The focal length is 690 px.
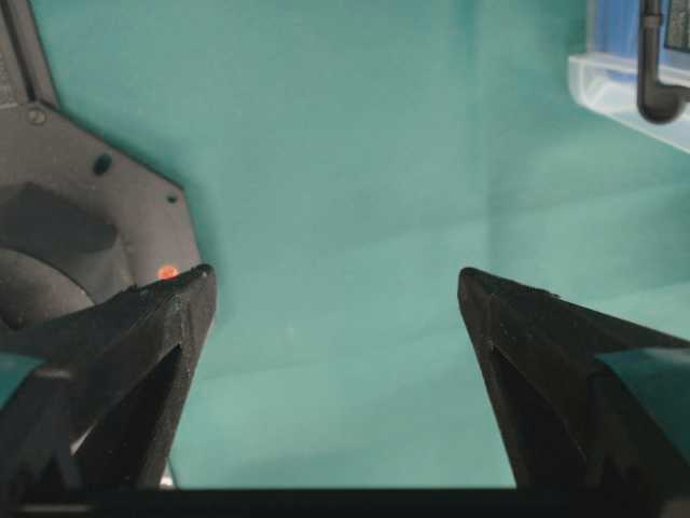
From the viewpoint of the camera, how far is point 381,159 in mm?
412

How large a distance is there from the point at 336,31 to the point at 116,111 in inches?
5.05

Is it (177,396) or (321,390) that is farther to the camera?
(321,390)

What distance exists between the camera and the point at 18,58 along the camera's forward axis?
13.54 inches

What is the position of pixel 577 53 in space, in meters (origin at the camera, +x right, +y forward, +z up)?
(0.146, 0.409, 0.120)

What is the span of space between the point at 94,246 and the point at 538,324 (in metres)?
0.323

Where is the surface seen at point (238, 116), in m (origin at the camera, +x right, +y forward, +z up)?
(-0.054, 0.387, 0.078)

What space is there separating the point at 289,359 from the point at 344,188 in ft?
0.404

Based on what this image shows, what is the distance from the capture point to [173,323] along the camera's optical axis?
0.135 meters

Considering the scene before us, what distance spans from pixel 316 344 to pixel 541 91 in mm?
214

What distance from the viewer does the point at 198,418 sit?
464mm

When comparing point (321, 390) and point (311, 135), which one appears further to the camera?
point (321, 390)

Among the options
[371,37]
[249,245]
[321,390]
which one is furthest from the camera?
[321,390]

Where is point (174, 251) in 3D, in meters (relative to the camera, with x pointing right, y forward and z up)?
(-0.092, 0.396, 0.001)

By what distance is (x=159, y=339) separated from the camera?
12.8 cm

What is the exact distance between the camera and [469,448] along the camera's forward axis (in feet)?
1.689

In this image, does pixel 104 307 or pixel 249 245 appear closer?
pixel 104 307

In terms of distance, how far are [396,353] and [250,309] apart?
10.6 cm

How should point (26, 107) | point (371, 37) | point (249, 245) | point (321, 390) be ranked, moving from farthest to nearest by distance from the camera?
point (321, 390) → point (249, 245) → point (371, 37) → point (26, 107)

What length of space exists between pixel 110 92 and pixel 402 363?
0.839 feet

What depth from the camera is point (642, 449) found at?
0.089 metres

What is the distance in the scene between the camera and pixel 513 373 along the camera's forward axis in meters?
0.138

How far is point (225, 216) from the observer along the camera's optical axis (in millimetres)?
409
